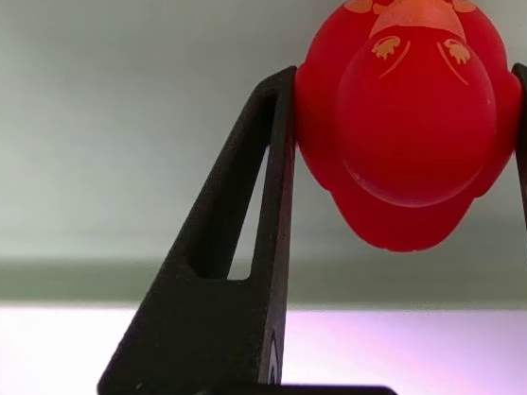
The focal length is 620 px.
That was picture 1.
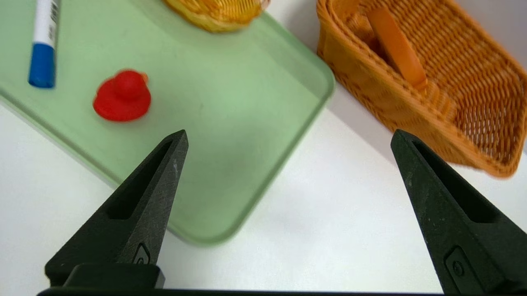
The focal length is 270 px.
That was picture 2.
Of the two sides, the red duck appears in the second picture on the left.
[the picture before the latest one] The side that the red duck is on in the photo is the right.
